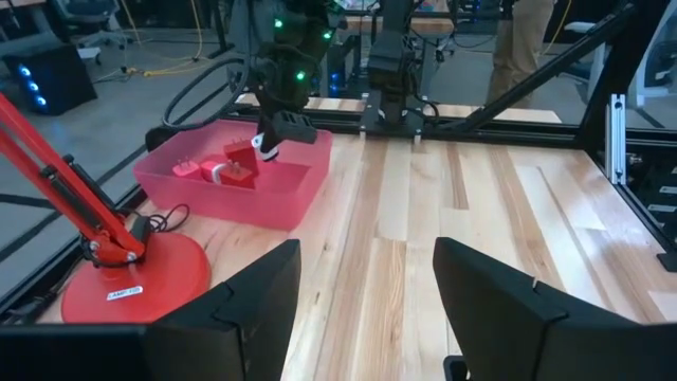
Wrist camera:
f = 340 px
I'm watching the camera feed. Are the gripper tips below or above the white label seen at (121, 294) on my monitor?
above
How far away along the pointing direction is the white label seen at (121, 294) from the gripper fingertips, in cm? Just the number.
20.4
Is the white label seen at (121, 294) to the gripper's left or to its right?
left
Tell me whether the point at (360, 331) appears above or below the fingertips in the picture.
below
